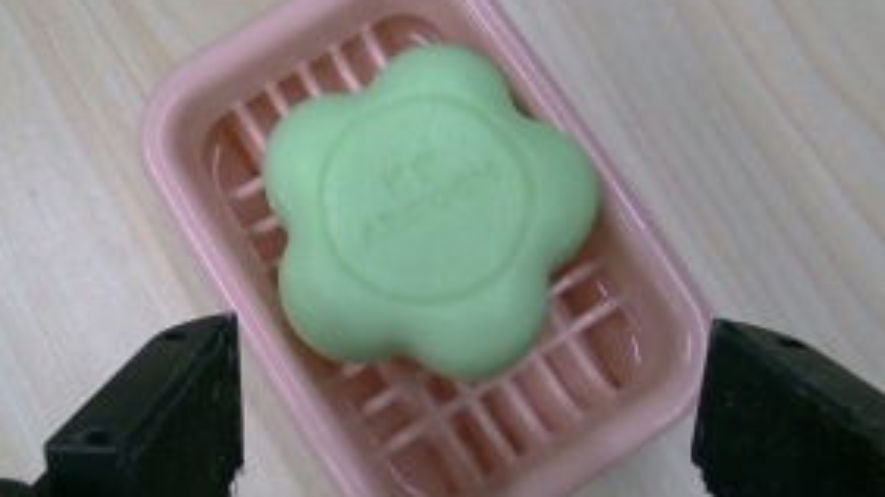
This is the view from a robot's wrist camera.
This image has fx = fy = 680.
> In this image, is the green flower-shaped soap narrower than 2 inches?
No.
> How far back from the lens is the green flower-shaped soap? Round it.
5 inches.
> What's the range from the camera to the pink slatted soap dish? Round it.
6 inches.
